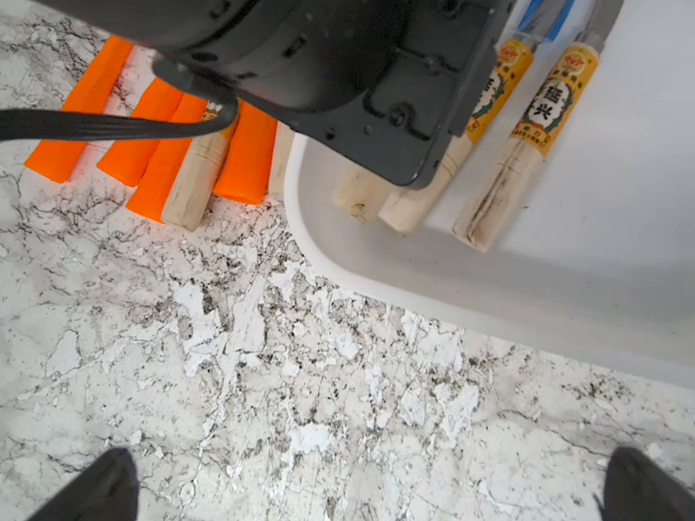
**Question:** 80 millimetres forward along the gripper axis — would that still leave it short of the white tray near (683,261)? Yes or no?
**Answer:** yes

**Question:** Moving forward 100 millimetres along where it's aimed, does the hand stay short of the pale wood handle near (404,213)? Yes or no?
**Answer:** yes

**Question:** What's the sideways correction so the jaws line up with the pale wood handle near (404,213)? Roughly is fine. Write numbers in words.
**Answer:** twenty-six millimetres to the right

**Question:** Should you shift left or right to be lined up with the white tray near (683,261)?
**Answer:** right

